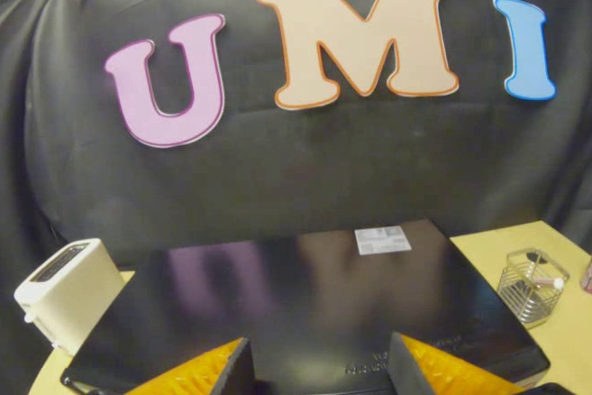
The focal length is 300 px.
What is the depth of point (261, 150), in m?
0.53
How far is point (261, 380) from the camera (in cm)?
14.0
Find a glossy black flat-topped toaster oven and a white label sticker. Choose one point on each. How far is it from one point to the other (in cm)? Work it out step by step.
Glossy black flat-topped toaster oven: pixel (305, 302), depth ≈ 20.1 cm
White label sticker: pixel (382, 240), depth ≈ 26.7 cm
Offset across the image ≈ 8.1 cm
Depth offset = 26.7 - 20.1 = 6.6 cm
Total distance = √(offset across the image² + depth offset²) = √(8.1² + 6.6²) = 10.4 cm
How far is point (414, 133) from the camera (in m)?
0.52
